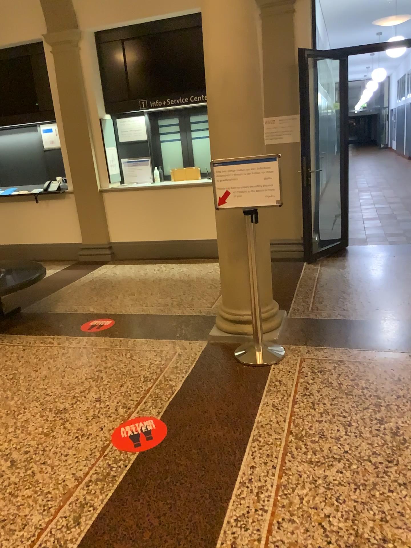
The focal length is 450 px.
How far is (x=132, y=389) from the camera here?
114 inches

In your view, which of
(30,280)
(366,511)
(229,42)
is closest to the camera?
(366,511)

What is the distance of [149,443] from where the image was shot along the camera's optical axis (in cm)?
233

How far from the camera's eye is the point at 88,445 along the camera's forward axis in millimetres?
2377

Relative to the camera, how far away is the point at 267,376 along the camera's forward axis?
2.89 m

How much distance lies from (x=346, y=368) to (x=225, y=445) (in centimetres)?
105

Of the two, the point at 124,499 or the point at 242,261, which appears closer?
the point at 124,499

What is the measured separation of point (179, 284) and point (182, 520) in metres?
3.15

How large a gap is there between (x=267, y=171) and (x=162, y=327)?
1.69m

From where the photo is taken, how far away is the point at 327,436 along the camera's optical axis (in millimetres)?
2270

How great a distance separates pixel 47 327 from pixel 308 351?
2.32 metres

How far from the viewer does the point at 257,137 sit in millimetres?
3100

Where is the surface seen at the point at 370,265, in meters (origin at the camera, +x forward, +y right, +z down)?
(4.93, 1.80, -0.03)

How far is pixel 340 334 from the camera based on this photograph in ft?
11.2

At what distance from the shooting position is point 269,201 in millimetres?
2850

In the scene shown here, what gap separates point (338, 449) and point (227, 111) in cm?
218

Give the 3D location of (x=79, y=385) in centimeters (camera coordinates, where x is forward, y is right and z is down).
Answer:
(300, -83, 77)

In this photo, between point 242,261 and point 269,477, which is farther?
point 242,261

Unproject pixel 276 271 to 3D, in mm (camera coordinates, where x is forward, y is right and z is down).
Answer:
(4949, 779, 42)

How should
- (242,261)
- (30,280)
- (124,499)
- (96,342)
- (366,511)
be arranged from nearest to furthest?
(366,511) → (124,499) → (242,261) → (96,342) → (30,280)

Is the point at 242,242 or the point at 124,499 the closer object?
the point at 124,499

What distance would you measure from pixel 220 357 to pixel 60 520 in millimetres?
1548

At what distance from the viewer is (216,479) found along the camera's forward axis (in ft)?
6.71
